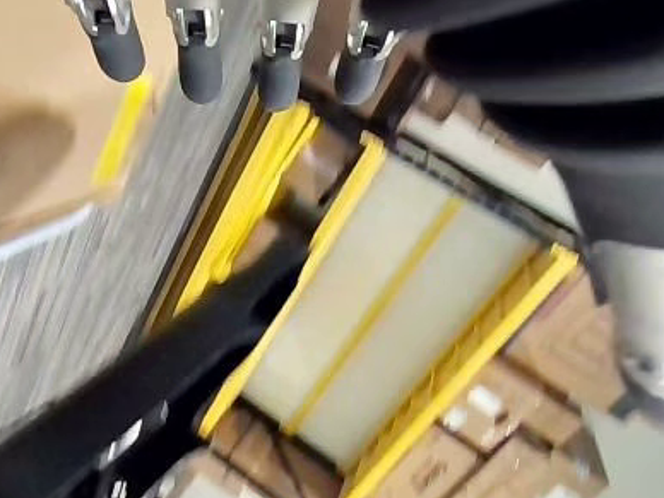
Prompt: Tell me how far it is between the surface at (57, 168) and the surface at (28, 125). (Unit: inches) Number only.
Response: 2.3

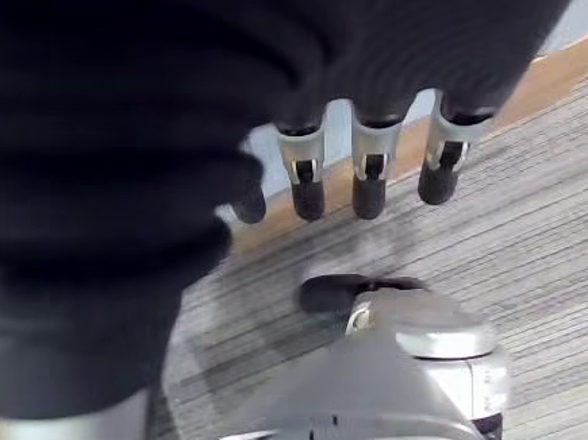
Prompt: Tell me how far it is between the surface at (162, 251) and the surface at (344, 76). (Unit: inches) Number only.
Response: 2.2

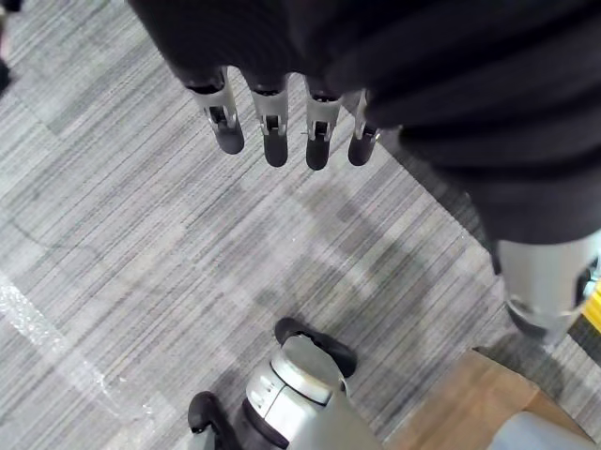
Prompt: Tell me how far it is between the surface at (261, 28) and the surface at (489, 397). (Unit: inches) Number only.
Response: 25.4

